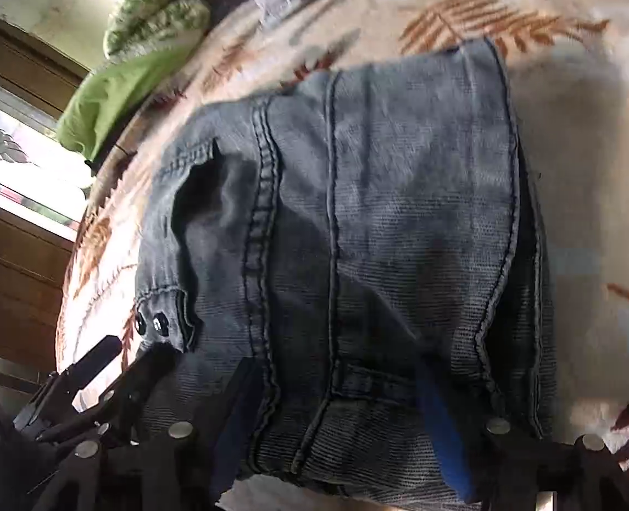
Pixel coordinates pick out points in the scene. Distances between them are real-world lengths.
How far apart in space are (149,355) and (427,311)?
0.144m

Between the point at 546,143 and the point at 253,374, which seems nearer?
the point at 253,374

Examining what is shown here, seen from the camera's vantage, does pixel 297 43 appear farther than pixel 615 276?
Yes

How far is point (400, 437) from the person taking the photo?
0.097 metres

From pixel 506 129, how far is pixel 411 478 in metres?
0.118

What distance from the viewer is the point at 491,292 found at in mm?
88

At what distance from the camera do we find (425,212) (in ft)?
0.350

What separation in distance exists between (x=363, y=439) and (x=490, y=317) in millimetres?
58

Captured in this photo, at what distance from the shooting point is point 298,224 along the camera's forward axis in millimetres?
135

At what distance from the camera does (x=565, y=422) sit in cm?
8.1

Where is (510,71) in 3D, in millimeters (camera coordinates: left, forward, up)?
(-107, 145, 106)

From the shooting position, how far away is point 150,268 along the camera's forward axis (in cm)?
17.4

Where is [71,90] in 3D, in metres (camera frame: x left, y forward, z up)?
(0.882, 0.873, 0.603)

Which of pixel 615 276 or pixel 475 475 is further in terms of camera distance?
pixel 615 276

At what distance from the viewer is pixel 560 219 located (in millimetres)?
108

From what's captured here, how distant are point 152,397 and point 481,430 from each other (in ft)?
0.492

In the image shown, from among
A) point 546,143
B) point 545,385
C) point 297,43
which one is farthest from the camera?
point 297,43

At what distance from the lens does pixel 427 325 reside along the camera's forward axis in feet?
0.331

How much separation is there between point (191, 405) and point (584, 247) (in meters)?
0.177

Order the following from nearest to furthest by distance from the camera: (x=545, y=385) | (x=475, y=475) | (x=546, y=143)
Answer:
(x=475, y=475) → (x=545, y=385) → (x=546, y=143)

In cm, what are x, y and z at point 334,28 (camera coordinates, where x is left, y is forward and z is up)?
(-1.7, 29.8, 24.1)

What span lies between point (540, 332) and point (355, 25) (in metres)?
0.317

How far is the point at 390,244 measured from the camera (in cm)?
11.1
